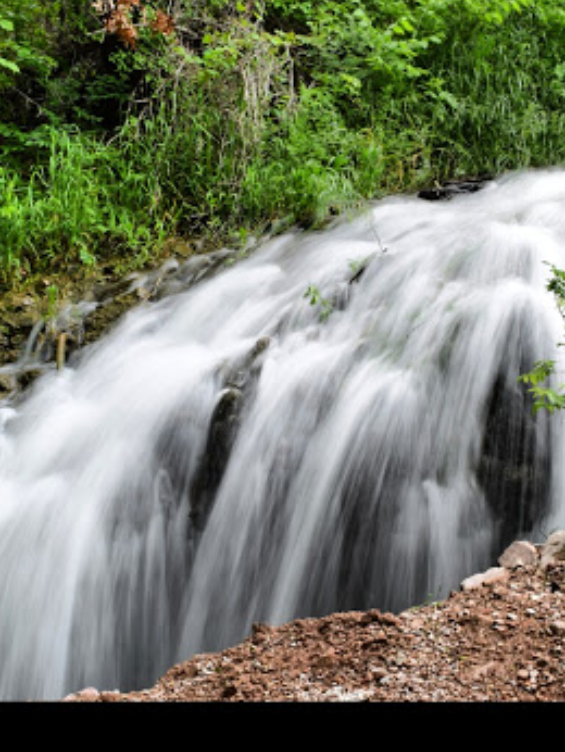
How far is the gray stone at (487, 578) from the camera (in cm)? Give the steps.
Edges: (460, 588), (508, 570)
Physical size ≈ 16.8 cm
Size in the image = √((508 - 460)² + (588 - 570)²) = 51 px
Focal length ≈ 800 px
Depth = focal length × physical size / size in the image = 800 × 16.8 / 51 = 263.5 cm
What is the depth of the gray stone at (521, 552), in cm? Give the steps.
Edges: (498, 558), (539, 558)
Physical size ≈ 14.0 cm
Size in the image = 539 - 498 = 41 px
Depth = focal length × physical size / size in the image = 800 × 14.0 / 41 = 273.2 cm
